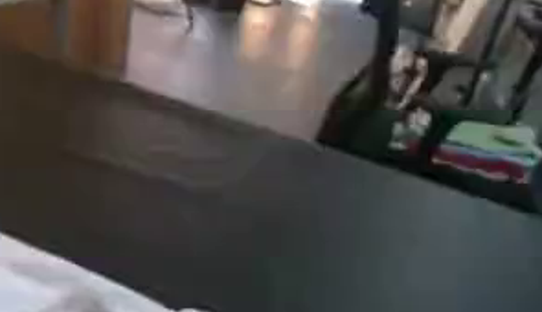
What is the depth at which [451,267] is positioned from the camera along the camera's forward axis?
40.5 cm

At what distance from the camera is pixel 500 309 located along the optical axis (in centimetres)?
37.5

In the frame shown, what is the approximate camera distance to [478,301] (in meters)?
0.377

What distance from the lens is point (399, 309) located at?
349 millimetres

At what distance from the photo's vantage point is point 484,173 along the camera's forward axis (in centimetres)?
150.3
